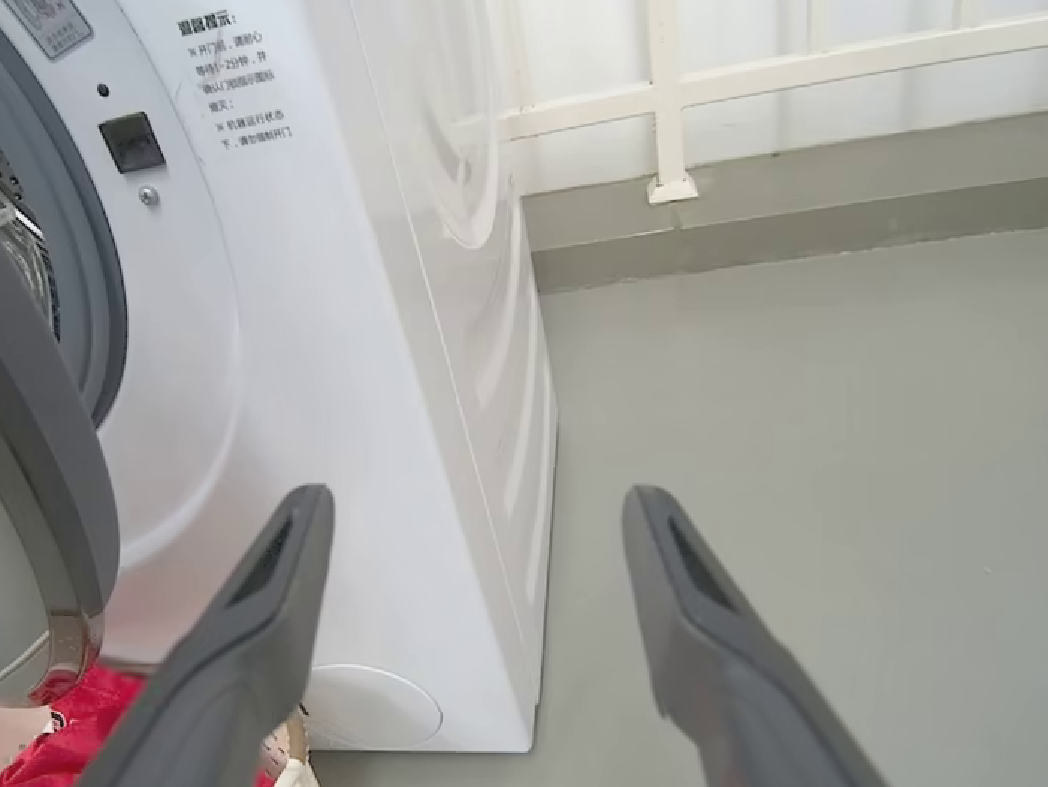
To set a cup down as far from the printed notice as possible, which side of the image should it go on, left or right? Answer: Right
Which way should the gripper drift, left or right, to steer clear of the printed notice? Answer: Right
